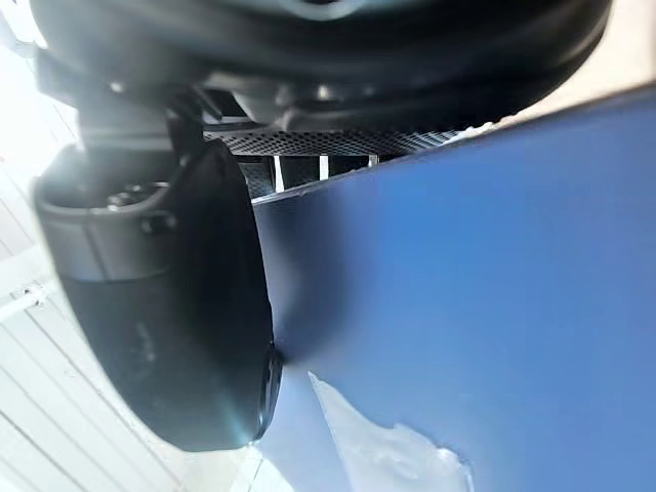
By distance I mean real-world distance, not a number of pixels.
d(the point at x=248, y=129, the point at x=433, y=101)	0.038 m
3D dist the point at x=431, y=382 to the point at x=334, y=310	0.027 m
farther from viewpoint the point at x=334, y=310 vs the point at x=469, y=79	the point at x=334, y=310
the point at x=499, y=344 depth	0.055 m
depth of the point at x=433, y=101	0.057 m
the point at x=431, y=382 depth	0.069 m
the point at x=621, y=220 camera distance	0.039 m
